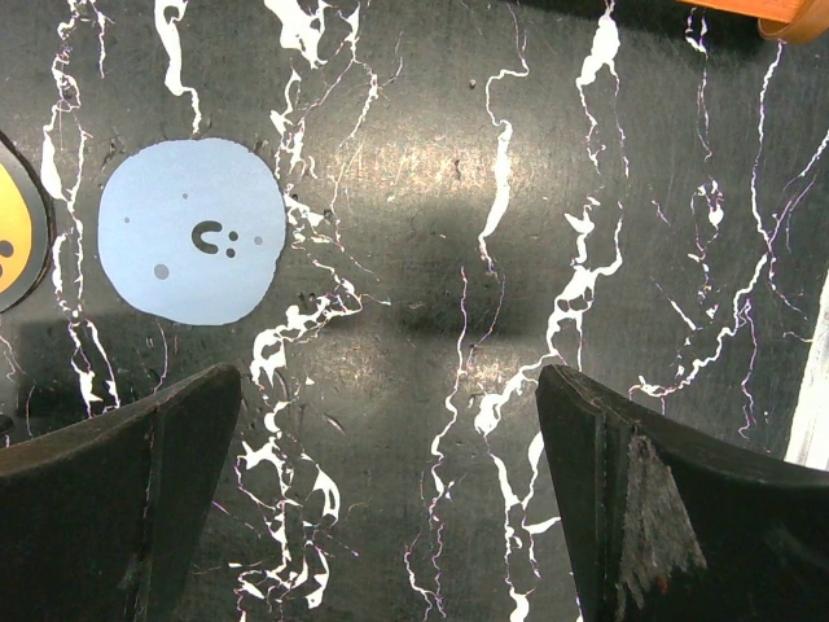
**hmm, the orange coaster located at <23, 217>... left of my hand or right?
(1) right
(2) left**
2

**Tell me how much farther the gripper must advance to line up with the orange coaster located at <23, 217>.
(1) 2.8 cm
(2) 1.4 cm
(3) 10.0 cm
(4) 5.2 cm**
3

